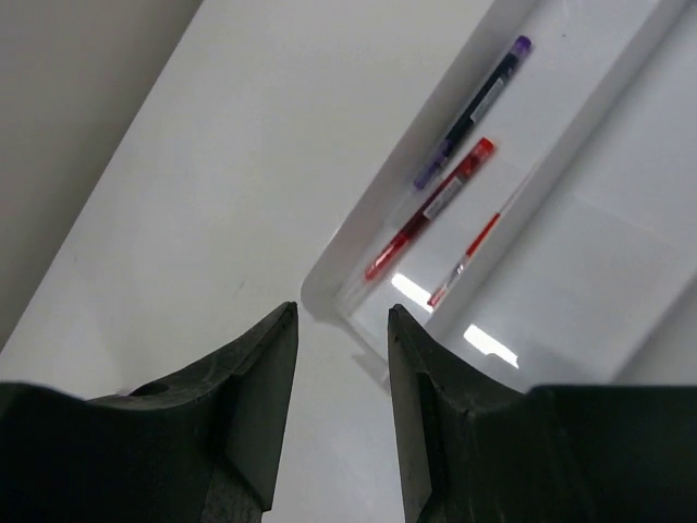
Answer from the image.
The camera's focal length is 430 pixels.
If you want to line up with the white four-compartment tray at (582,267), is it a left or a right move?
Going by the photo, right.
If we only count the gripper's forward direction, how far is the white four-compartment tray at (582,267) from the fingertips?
54 mm or so.
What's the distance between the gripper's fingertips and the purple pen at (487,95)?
It's 182 mm.
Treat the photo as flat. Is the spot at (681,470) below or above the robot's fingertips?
In the photo, the spot at (681,470) is below the robot's fingertips.
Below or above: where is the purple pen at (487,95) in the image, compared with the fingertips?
In the image, the purple pen at (487,95) is above the fingertips.
